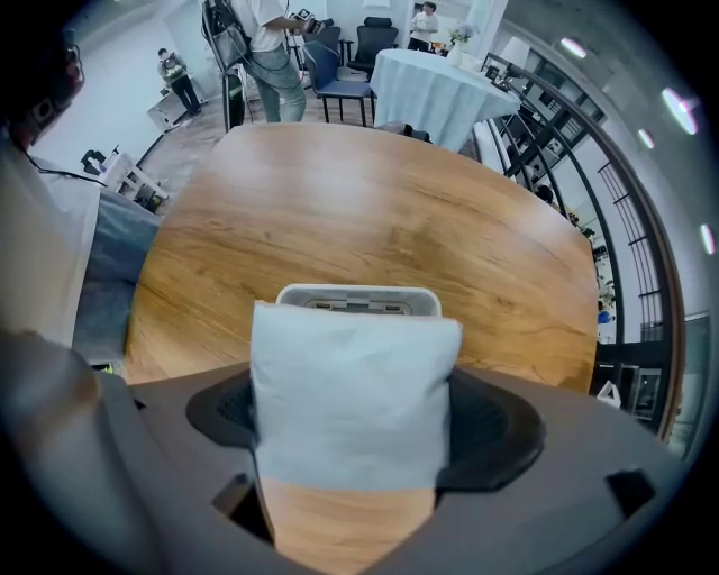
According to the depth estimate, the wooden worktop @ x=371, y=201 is 0.225 metres from the camera.
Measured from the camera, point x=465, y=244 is 0.212 metres away.
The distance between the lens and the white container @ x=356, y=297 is 0.120 metres.
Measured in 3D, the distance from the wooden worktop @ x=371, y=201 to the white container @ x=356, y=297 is 0.164 metres.
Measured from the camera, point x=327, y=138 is 0.258 metres away.
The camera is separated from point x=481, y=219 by 0.222 metres.
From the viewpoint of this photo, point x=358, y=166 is 0.240 metres away.
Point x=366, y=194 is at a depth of 0.227 metres.
